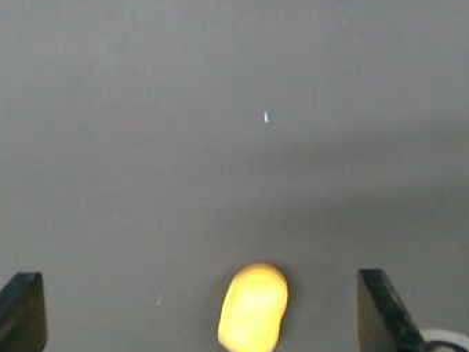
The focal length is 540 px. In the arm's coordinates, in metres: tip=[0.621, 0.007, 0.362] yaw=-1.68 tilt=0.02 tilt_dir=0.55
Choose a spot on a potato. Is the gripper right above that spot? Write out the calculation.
Potato: at (253, 315)
Spot straight below the gripper: (230, 138)
Error right in the picture ≈ 0.019 m
Error up in the picture ≈ -0.164 m
Picture right, in the arm's axes = (cos(yaw), sin(yaw)) = (cos(-1.68), sin(-1.68)) = (-0.109, -0.994)
Picture up, in the arm's axes = (-sin(yaw), cos(yaw)) = (0.994, -0.109)
Move = error right × picture right + error up × picture up = 0.019 × (-0.109, -0.994) + (-0.164) × (0.994, -0.109) = (-0.165, -0.001) m
Target = tip + move = (0.621, 0.007) + (-0.165, -0.001) = (0.456, 0.006) m
Distance to move = √((-0.165)² + (-0.001)²) = 0.165 m
Lined up (within 0.02 m)? 0.165 ≥ 0.02, so no
